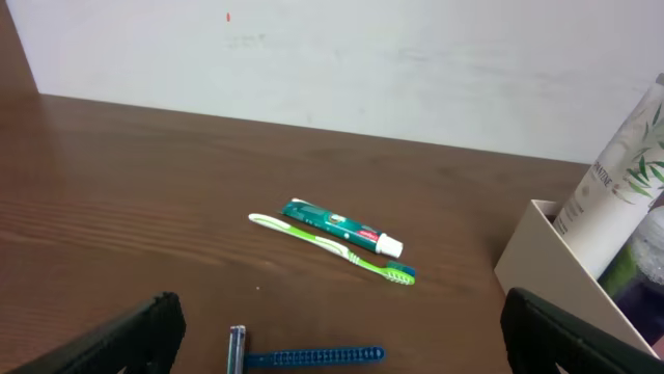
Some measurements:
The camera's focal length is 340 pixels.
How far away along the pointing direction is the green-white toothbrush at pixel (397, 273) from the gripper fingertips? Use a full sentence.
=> Depth-wise, along the approach, the green-white toothbrush at pixel (397, 273) lies in front of the fingers by 18.4 cm.
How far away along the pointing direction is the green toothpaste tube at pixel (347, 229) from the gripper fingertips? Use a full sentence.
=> Depth-wise, along the approach, the green toothpaste tube at pixel (347, 229) lies in front of the fingers by 23.1 cm.
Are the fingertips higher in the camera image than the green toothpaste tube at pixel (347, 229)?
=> No.
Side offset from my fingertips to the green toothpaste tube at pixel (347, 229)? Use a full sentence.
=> Lining my fingers up with the green toothpaste tube at pixel (347, 229) takes a sideways move of 1.3 cm right.
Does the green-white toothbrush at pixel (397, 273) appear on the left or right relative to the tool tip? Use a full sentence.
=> The green-white toothbrush at pixel (397, 273) lies to the gripper's right.
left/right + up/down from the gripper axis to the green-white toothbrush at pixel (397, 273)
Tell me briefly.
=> Move 6.1 cm right and 14.4 cm down.
